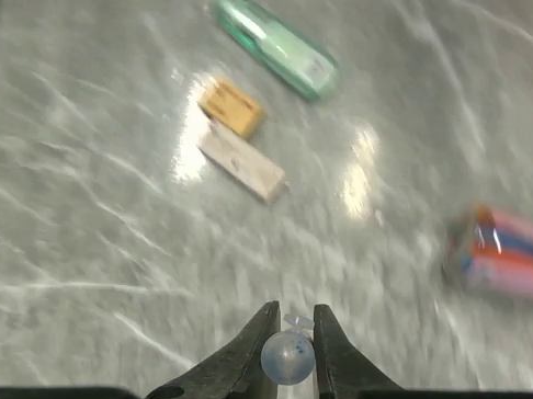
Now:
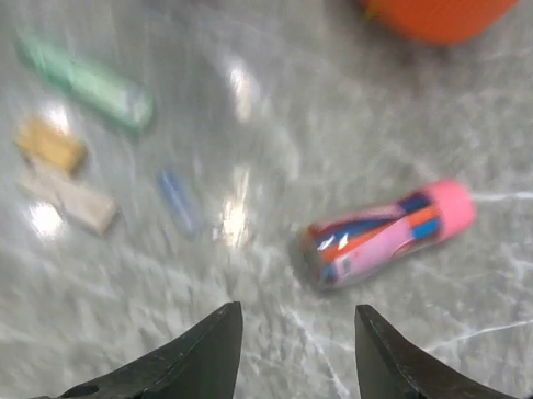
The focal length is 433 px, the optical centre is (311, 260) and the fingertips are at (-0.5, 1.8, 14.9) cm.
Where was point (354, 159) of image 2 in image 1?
out of view
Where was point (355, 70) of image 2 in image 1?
out of view
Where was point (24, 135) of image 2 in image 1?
[211, 95]
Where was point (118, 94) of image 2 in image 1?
[303, 61]
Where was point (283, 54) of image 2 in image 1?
[484, 19]
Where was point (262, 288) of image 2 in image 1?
[419, 281]
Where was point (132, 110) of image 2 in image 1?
[314, 79]
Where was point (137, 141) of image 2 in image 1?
[313, 113]
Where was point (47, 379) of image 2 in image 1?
[201, 335]
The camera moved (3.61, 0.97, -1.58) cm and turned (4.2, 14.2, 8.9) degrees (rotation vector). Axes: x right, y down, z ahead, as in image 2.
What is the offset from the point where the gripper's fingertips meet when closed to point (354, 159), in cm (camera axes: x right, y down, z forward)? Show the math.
Match in image 1: out of view, so can't triangulate
Depth ≈ 32.7 cm
Right of the camera = (x - centre x) * depth / focal length = (354 - 311) * 32.7 / 433 = 3.2 cm
Down from the camera = (y - centre y) * depth / focal length = (159 - 260) * 32.7 / 433 = -7.6 cm
From the fingertips = (right, down, depth) - fingertips = (3.2, -7.6, 32.7) - (-0.5, 1.8, 14.9) = (3.7, -9.4, 17.8) cm
Is that point where the fingertips would close? no
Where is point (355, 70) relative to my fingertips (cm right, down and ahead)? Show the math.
Match in image 1: out of view, so can't triangulate
Depth ≈ 33.3 cm
Right of the camera = (x - centre x) * depth / focal length = (355 - 311) * 33.3 / 433 = 3.4 cm
Down from the camera = (y - centre y) * depth / focal length = (70 - 260) * 33.3 / 433 = -14.6 cm
From the fingertips = (right, down, depth) - fingertips = (3.4, -14.6, 33.3) - (-0.5, 1.8, 14.9) = (3.9, -16.4, 18.4) cm
Is that point where the fingertips would close? no
